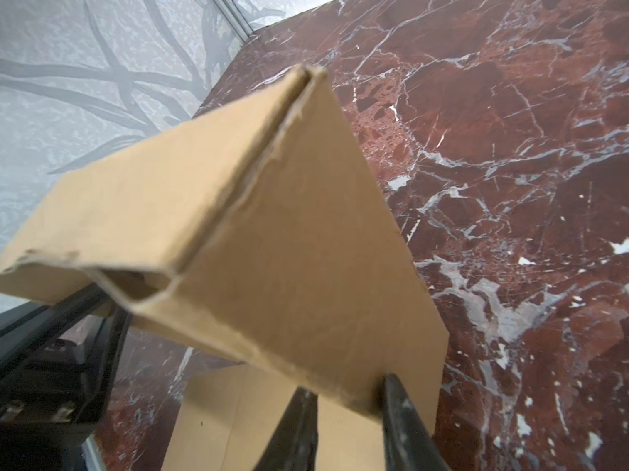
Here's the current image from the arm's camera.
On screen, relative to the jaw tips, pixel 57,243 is higher.
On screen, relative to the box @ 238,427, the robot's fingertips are higher.
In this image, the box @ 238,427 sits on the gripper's left.
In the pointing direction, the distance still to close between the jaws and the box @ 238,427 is 2.6 inches.
